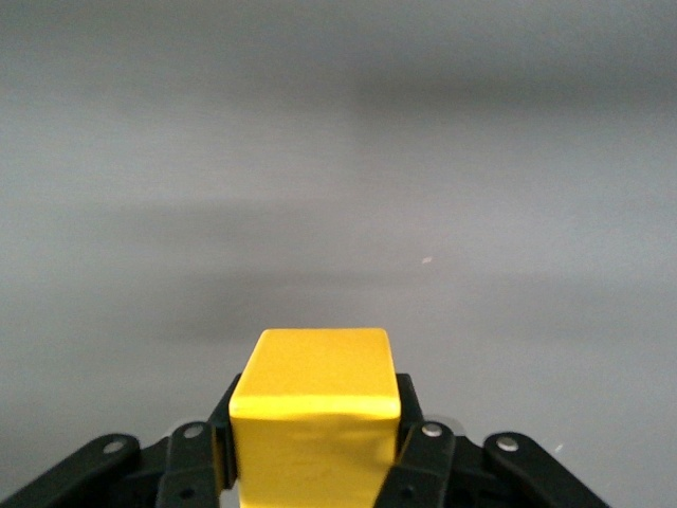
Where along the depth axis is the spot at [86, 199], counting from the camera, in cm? 34.9 centimeters.
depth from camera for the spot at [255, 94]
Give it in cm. 32.0 centimeters.
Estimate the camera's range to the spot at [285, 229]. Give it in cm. 34.7 centimeters.
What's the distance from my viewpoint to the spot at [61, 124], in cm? 33.3 centimeters.
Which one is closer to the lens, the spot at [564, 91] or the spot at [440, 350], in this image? The spot at [564, 91].
